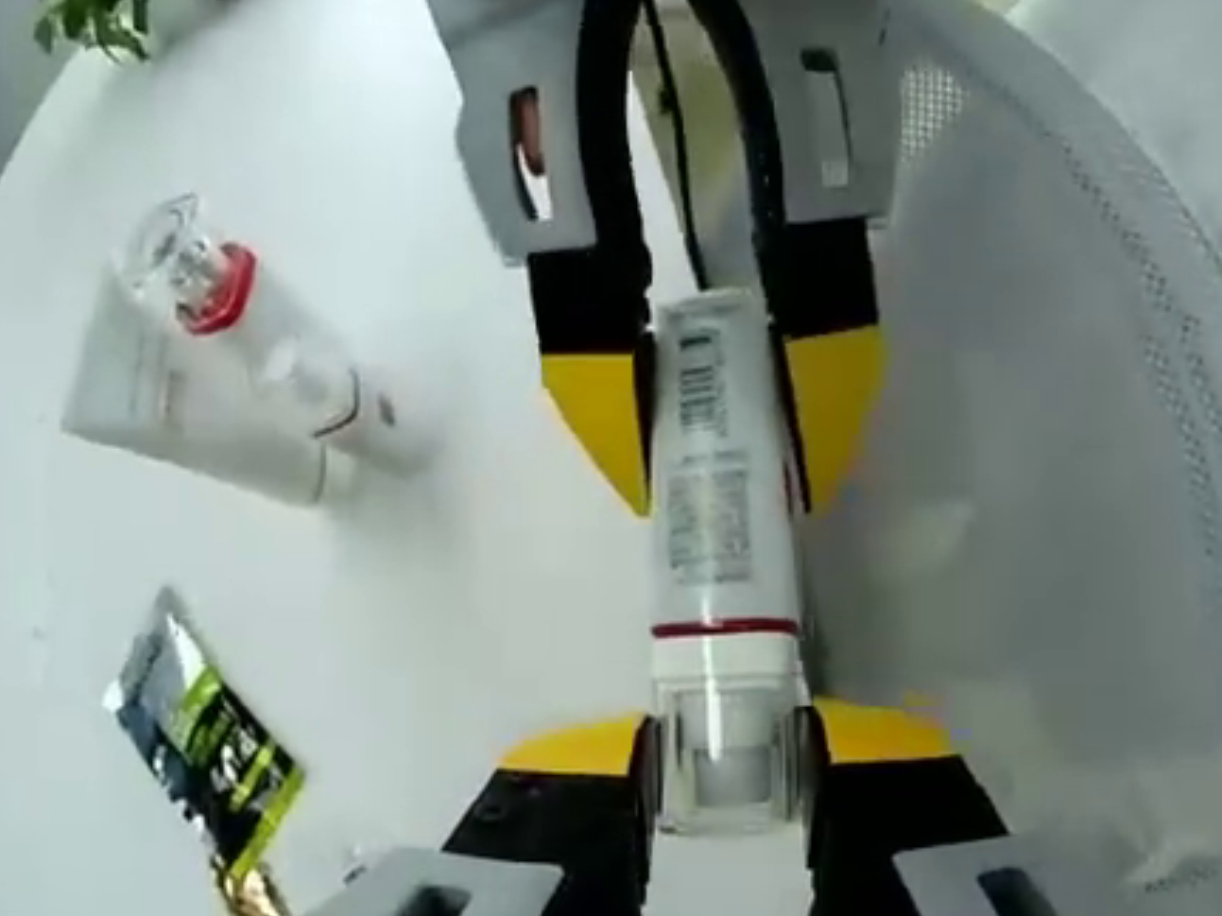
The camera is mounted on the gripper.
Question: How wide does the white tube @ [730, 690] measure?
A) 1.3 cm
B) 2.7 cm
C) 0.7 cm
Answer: B) 2.7 cm

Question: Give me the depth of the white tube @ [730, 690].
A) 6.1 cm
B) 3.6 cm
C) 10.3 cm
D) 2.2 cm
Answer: C) 10.3 cm

